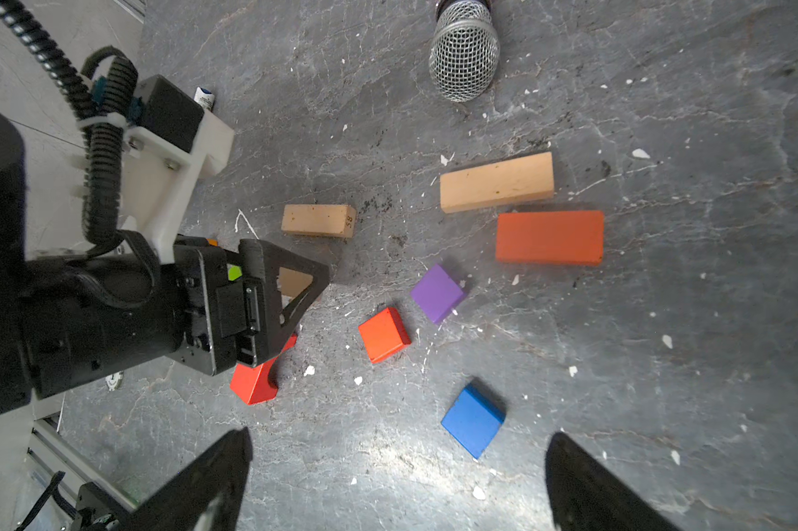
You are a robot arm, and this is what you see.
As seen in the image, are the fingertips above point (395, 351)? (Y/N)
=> N
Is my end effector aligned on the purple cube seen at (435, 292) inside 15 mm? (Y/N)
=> N
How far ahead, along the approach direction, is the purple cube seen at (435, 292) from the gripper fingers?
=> 126 mm
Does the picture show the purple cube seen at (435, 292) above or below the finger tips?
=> above
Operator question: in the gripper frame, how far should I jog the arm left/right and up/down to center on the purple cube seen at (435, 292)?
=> right 29 mm, then down 23 mm
